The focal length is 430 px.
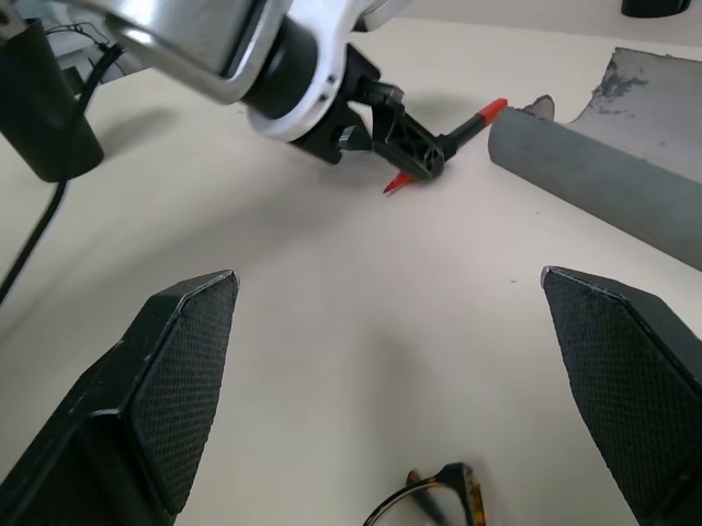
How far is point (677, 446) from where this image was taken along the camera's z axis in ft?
0.20

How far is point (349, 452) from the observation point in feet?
0.52

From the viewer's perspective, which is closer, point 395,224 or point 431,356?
point 431,356

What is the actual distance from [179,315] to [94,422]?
0.02 meters

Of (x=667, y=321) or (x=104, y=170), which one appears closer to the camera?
(x=667, y=321)

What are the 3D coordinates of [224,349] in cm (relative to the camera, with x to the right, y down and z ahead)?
(-2.5, 1.8, 9.1)

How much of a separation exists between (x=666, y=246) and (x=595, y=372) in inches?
6.35

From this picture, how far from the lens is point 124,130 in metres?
0.44

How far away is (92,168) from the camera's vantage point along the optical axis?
0.39 metres

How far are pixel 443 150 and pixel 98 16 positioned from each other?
0.655 feet

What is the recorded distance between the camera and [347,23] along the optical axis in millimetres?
210

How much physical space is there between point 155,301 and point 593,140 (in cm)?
22.6

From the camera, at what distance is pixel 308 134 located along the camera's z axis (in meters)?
0.23

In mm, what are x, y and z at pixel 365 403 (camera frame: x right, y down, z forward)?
(8, 55, 170)

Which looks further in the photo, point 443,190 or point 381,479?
point 443,190

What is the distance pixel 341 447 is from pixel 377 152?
161 mm

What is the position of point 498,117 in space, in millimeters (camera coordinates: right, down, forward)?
(93, -88, 264)

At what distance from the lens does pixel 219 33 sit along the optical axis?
0.569 ft

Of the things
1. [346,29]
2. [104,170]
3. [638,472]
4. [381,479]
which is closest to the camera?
[638,472]

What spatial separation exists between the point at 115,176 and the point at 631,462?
39.8cm

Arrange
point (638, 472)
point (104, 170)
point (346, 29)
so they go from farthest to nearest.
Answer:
point (104, 170) → point (346, 29) → point (638, 472)

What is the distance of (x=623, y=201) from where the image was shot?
0.21 metres

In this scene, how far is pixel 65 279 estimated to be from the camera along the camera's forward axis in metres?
0.27
